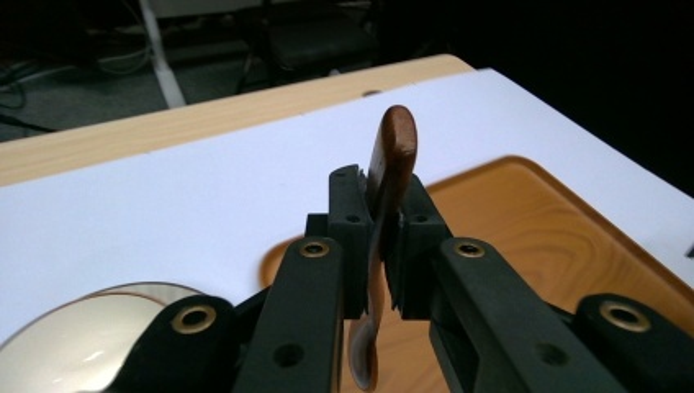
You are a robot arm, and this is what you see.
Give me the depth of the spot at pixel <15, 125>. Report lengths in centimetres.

around 134.0 cm

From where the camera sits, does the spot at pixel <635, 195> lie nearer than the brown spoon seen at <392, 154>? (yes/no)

no

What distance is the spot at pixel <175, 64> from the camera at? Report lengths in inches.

around 68.4 in

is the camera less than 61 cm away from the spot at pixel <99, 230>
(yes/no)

yes

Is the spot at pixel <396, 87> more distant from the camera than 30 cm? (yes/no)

yes

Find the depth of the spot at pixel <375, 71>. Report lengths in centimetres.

around 64.6 cm

